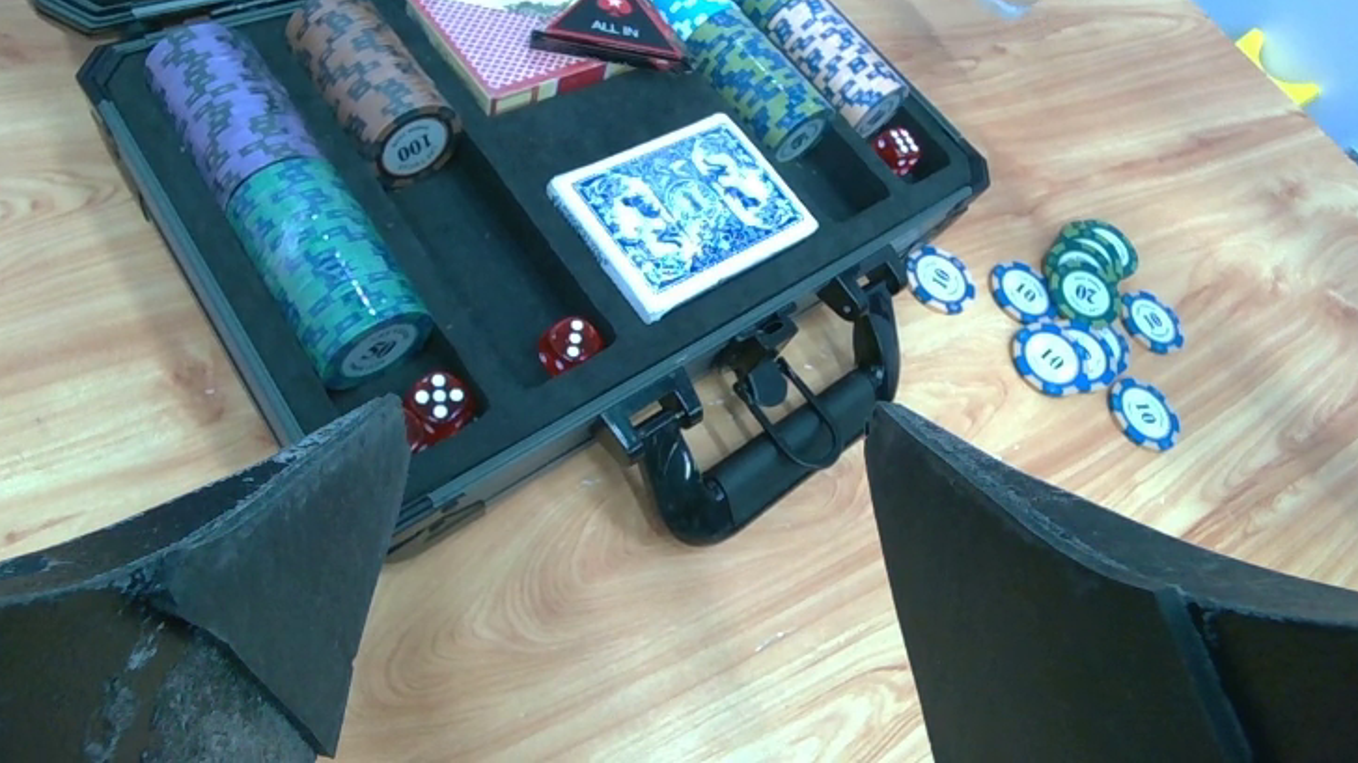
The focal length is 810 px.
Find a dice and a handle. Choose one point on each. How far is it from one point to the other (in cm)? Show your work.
Dice: at (571, 342), depth: about 28.1 cm
Handle: at (713, 500), depth: about 29.2 cm
Offset in the image plane: about 7.7 cm
Depth offset = 29.2 - 28.1 = 1.1 cm
Distance = sqrt(offset in the image plane^2 + depth offset^2) = sqrt(7.7^2 + 1.1^2) = 7.8 cm
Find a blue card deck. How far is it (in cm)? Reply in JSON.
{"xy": [685, 211], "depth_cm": 30.9}
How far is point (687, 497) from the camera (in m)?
0.285
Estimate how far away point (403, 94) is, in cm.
28.7
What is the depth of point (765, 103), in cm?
34.8
